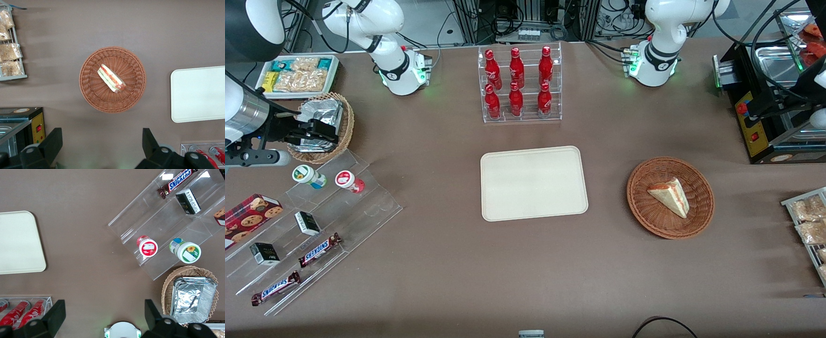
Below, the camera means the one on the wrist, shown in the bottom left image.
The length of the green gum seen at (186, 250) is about 9.1cm.
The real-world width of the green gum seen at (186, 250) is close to 5.0cm.
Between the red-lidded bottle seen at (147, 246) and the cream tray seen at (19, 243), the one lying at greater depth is the cream tray.
